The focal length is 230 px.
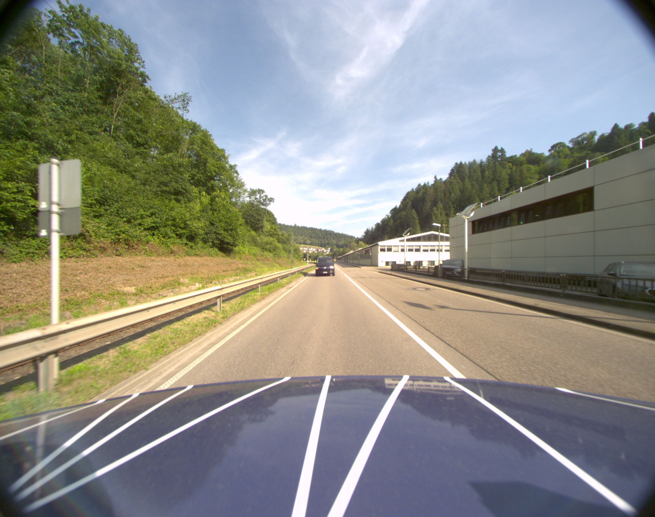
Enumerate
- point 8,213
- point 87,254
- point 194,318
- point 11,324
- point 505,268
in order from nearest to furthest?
point 194,318 → point 11,324 → point 8,213 → point 87,254 → point 505,268

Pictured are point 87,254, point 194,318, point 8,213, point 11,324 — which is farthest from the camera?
point 87,254

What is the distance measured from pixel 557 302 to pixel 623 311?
5.62ft

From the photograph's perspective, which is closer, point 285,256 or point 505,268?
point 505,268

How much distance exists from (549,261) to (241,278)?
2655 cm

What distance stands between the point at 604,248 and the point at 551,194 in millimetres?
4970

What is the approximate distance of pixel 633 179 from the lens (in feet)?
38.4

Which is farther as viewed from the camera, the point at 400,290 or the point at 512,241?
the point at 512,241

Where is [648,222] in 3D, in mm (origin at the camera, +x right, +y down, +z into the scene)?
(15522, -1885, 11160)

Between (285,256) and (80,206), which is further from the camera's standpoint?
(285,256)

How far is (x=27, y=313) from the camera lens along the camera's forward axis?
8.02m

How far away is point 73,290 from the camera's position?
33.5ft

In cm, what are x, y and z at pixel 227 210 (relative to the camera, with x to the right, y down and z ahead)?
(-1305, -649, 2961)

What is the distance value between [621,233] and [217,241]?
33663mm

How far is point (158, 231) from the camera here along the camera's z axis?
20133mm

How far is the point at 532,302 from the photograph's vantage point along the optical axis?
758cm

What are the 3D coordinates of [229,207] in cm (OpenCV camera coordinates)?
(-1312, -702, 3023)

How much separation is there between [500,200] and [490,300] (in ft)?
62.9

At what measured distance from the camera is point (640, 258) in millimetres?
11465

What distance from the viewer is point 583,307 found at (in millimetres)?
6766

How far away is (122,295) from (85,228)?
17.8ft

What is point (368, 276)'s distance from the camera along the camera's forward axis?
2116 cm

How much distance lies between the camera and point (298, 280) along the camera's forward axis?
18.7 meters
